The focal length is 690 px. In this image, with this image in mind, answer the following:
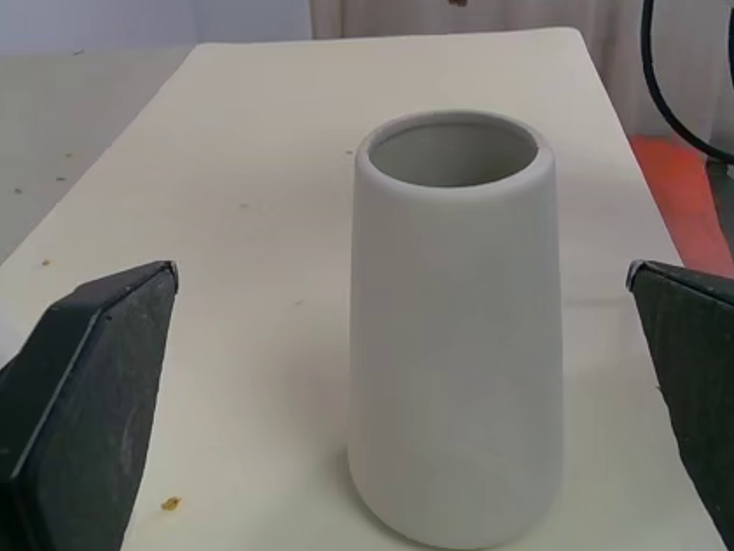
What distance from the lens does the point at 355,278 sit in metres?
0.208

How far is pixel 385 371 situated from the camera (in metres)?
0.210

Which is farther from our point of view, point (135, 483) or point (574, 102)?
point (574, 102)

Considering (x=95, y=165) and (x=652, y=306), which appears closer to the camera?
(x=652, y=306)

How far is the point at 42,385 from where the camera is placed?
6.6 centimetres

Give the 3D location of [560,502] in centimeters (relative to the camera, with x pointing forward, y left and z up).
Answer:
(25.0, -6.8, -8.0)

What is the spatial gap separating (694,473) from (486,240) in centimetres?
9.9

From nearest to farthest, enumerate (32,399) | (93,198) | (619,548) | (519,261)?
(32,399)
(519,261)
(619,548)
(93,198)

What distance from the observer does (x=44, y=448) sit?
62mm

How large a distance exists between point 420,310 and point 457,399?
32 mm

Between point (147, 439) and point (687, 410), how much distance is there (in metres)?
0.071

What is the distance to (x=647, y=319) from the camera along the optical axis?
0.343 ft

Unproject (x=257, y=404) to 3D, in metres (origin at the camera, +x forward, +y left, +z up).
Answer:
(0.294, 0.047, -0.055)

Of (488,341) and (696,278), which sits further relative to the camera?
(488,341)

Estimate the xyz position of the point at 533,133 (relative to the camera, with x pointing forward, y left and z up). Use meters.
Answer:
(0.192, -0.046, 0.040)

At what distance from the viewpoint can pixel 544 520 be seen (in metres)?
0.245

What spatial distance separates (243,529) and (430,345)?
0.105m

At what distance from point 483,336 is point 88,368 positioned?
0.141 m

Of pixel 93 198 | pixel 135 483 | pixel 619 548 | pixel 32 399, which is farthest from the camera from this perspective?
pixel 93 198

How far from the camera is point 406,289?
193 millimetres

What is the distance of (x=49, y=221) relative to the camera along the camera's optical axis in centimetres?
43.3

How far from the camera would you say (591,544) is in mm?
237
